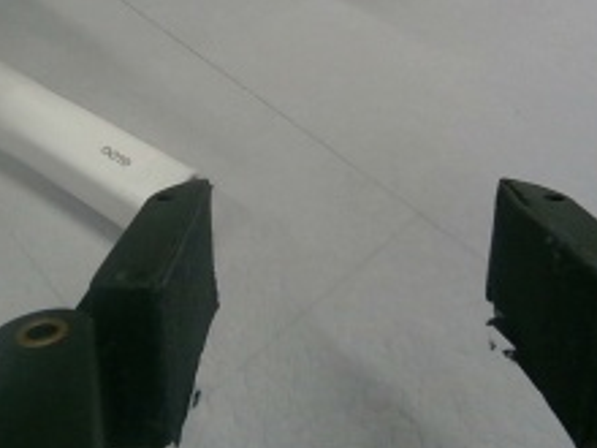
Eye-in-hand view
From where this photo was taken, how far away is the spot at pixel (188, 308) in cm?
From the lens, the spot at pixel (188, 308) is about 8.2 centimetres away.
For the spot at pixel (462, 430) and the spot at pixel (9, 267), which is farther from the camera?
Measured from the camera, the farther of the spot at pixel (462, 430) and the spot at pixel (9, 267) is the spot at pixel (9, 267).
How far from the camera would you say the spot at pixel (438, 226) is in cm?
The spot at pixel (438, 226) has a depth from the camera of 17.3 centimetres.
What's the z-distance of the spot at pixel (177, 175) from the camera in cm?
Looking through the camera, the spot at pixel (177, 175) is about 15.9 centimetres away.
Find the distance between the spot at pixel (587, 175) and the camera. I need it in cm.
From the viewpoint of this photo, the spot at pixel (587, 175) is 18.5 centimetres away.
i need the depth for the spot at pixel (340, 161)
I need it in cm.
From the lens, the spot at pixel (340, 161) is about 18.9 centimetres away.
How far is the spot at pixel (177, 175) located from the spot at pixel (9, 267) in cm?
The Euclidean distance from the spot at pixel (177, 175) to the spot at pixel (9, 267) measures 5.5 centimetres.
